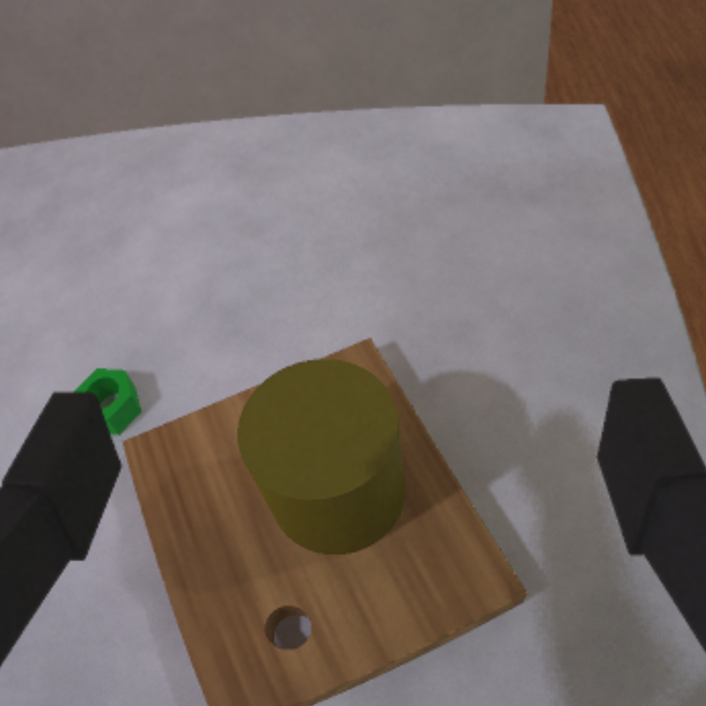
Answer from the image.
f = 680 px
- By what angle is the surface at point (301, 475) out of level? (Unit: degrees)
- 0°
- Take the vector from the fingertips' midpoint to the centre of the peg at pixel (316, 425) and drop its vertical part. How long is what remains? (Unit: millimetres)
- 47 millimetres
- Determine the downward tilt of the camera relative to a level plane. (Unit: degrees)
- 53°
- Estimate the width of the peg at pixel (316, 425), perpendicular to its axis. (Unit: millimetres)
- 50 millimetres
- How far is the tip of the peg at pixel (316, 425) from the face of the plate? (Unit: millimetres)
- 48 millimetres
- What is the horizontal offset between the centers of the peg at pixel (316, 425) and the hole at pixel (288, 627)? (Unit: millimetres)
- 54 millimetres
